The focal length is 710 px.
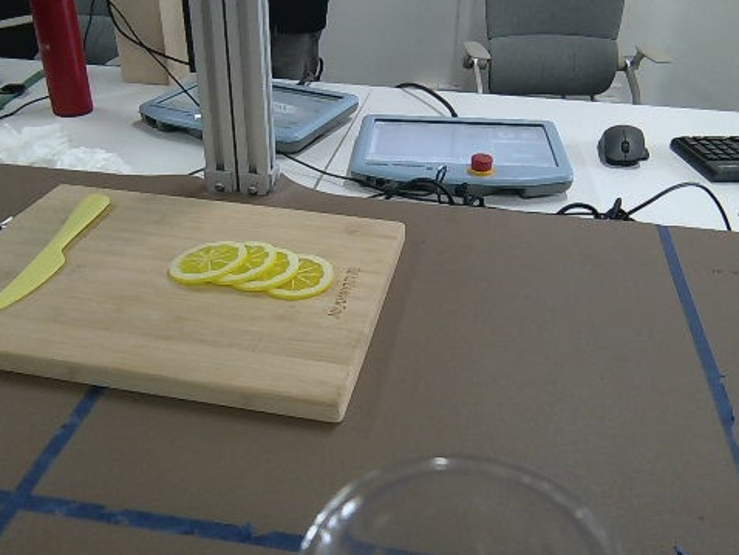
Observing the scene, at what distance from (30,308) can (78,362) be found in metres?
0.077

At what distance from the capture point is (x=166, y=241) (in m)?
0.587

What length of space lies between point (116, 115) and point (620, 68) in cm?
161.8

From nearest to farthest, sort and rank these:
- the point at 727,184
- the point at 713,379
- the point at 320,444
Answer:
the point at 320,444 → the point at 713,379 → the point at 727,184

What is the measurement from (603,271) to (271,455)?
327 mm

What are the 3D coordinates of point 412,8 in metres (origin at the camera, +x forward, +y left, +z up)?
(2.423, -0.145, 0.920)

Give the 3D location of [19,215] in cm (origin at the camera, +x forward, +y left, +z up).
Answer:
(62.0, 30.0, 5.3)

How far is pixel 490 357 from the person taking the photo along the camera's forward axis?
49.4 centimetres

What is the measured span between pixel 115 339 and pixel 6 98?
958 millimetres

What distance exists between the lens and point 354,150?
1008 millimetres

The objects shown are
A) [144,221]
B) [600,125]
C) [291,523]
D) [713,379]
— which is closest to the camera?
[291,523]

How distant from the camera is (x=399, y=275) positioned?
0.581 metres

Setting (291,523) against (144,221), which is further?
(144,221)

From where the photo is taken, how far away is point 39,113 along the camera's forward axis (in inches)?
46.69

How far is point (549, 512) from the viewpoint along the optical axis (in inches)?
14.73

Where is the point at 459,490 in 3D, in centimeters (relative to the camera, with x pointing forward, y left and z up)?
(38.7, -4.9, -11.5)

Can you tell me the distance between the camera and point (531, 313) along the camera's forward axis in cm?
54.2

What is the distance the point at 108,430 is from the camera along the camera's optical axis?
431mm

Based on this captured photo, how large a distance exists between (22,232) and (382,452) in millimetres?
369

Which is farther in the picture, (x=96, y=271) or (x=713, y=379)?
(x=96, y=271)

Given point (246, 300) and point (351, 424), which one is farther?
point (246, 300)

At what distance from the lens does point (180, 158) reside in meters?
1.033

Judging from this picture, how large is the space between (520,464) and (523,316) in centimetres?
15.2
